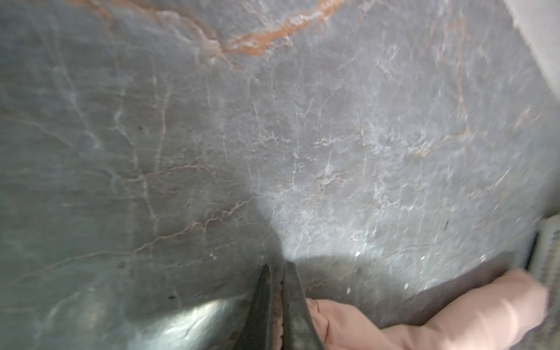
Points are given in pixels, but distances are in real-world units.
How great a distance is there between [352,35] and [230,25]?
0.193ft

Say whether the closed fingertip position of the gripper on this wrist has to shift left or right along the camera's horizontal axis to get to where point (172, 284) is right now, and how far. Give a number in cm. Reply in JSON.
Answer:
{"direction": "left", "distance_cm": 4.1}

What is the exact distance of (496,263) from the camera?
26.8 centimetres

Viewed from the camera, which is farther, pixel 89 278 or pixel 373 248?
pixel 373 248

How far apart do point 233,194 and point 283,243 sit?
0.119 ft

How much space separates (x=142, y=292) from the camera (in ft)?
0.237

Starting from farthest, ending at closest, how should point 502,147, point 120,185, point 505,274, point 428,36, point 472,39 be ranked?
point 505,274, point 502,147, point 472,39, point 428,36, point 120,185

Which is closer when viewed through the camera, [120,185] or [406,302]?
[120,185]

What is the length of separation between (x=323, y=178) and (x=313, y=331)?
60 millimetres

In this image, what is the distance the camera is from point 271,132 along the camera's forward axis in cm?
8.4

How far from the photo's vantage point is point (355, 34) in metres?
0.094

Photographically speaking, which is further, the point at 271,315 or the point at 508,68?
the point at 508,68

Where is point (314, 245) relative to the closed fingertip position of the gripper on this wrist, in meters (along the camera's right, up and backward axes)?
(0.020, 0.011, -0.014)

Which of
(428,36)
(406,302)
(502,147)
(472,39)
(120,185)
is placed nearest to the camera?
(120,185)

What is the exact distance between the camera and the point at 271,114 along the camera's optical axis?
3.25 inches

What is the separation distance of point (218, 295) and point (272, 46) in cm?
10.1

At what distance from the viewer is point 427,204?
6.11 inches

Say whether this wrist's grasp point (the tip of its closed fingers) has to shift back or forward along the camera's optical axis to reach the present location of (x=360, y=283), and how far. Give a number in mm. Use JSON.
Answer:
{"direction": "forward", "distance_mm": 40}

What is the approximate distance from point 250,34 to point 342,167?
0.072 m

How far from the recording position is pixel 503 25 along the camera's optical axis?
15.9cm

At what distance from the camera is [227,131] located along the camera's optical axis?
76mm

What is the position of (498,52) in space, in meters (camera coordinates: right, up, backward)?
(0.184, 0.090, -0.164)

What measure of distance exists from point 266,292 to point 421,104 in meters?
0.138

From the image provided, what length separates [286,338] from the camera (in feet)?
0.214

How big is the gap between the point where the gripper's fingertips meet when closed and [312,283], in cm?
2.9

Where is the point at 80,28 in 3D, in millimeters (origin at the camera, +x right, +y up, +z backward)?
(-54, 35, -53)

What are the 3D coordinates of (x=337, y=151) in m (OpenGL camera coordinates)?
(0.030, 0.008, -0.102)
